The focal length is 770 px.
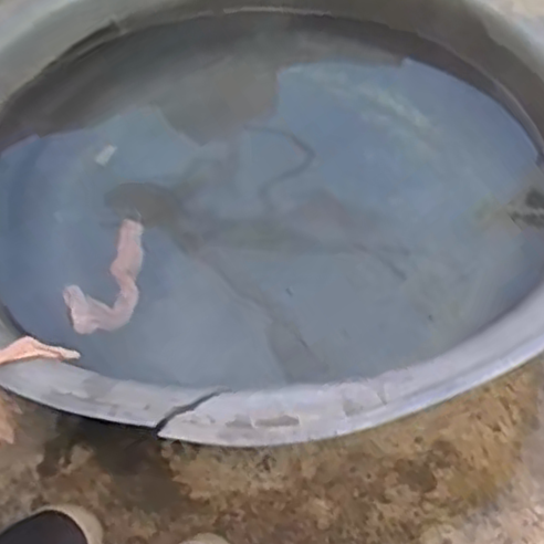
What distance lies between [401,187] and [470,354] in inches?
14.81

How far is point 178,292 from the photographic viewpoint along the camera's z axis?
2.930 feet

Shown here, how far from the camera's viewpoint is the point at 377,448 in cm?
82.3

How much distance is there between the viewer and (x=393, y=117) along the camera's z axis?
1.031 m

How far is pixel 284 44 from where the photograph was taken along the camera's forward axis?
108.1cm

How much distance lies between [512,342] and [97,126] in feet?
2.062

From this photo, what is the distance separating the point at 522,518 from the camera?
0.765m

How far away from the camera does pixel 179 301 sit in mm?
890

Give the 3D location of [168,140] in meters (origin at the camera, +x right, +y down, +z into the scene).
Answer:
(-0.136, -0.173, 1.028)

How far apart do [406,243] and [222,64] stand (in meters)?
0.372

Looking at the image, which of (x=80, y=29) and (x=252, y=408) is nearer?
(x=252, y=408)

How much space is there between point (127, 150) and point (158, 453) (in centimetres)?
40.7

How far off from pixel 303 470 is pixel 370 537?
9.9 centimetres

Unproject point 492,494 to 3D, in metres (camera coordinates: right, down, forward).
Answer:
(0.230, 0.232, 0.783)

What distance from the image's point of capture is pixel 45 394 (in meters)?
0.632

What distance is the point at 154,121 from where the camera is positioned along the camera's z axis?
1.040 meters

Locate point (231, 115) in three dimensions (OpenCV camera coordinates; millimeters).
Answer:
(-57, -224, 1111)

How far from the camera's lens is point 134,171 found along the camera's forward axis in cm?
101.6

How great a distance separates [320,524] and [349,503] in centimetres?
3.8
